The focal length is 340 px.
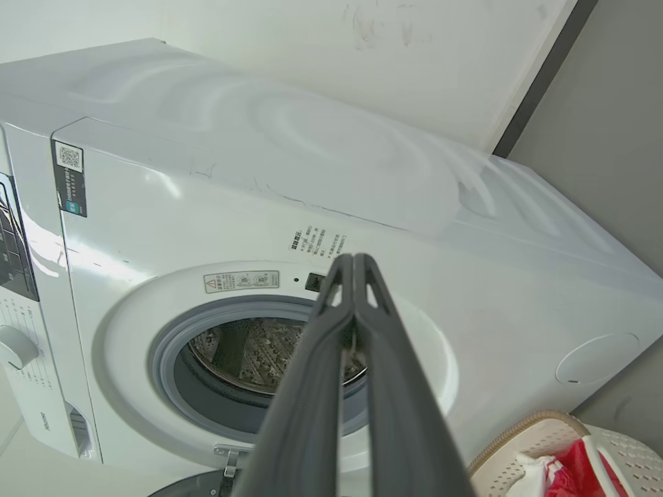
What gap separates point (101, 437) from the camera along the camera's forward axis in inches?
21.87

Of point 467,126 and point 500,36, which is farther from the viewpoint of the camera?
point 467,126

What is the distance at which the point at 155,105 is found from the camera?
1.251 ft

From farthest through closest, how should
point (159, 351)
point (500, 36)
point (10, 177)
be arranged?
point (500, 36)
point (159, 351)
point (10, 177)

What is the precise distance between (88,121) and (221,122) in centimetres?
13.4

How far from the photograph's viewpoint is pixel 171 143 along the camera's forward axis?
320 millimetres

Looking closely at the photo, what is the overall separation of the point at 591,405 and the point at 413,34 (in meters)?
0.812

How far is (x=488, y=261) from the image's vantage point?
34.1cm

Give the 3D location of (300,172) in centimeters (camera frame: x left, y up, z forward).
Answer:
(3.2, 7.9, 35.7)

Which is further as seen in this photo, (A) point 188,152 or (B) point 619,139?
(B) point 619,139

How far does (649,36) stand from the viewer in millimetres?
548

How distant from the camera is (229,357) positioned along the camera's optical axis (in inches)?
27.66

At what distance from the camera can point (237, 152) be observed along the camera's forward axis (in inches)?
13.71

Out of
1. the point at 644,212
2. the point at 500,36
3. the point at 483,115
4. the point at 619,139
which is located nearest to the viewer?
the point at 644,212

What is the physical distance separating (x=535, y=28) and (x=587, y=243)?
55.8 centimetres

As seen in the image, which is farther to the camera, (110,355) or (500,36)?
(500,36)

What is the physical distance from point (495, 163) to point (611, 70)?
0.893 ft

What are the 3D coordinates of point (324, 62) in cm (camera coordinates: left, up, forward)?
(1.6, 44.3, 80.3)

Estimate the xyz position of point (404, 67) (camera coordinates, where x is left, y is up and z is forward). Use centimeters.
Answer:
(-17.5, 43.4, 79.7)

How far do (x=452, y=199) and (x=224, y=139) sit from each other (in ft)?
0.940

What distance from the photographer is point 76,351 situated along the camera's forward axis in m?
0.427

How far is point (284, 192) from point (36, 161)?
0.669 feet

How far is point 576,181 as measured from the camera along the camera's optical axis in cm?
65.2
